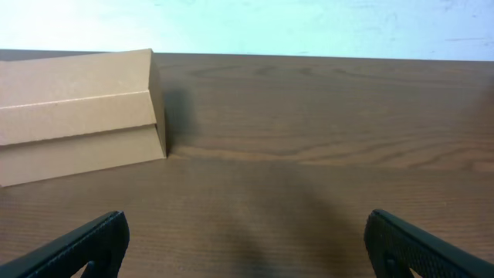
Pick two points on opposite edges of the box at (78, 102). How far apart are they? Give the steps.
Real size ≈ 15.3 cm
Opposite edges: (74, 56), (84, 171)
Apparent size = sqrt((84 - 74)^2 + (171 - 56)^2) = 115 px
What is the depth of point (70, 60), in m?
0.33
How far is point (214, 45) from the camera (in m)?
0.59
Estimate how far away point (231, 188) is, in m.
0.29
